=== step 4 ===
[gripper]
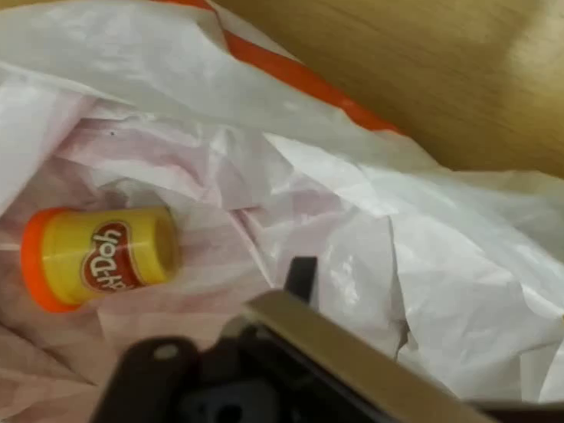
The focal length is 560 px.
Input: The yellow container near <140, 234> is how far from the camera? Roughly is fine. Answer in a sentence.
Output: The depth is 272 millimeters.
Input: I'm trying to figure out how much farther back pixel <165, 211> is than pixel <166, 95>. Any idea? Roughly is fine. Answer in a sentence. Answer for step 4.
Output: The gap is 88 millimeters.
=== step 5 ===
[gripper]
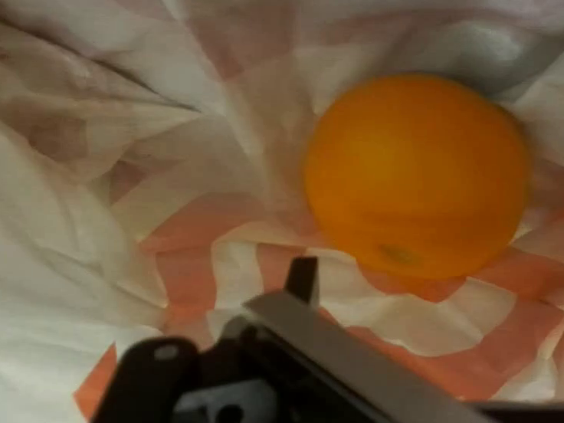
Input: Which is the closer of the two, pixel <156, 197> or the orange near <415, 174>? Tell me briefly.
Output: the orange near <415, 174>
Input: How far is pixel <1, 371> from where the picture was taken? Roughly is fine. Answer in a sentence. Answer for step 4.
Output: The depth is 350 millimeters.
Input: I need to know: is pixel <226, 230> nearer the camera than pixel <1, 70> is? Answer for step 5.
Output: no
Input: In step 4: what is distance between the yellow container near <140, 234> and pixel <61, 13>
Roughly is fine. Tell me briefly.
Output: Straight line: 103 millimeters.
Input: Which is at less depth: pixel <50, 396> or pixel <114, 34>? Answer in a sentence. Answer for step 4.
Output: I'd say pixel <114, 34>.
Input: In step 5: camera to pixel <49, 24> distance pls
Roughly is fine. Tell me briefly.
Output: About 206 millimeters from the camera.
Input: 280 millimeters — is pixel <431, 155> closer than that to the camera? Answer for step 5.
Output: yes
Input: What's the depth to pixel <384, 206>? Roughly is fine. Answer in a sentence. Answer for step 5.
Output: The camera is 189 millimeters from pixel <384, 206>.
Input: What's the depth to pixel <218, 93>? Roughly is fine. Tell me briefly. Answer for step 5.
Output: Estimated at 198 millimeters.
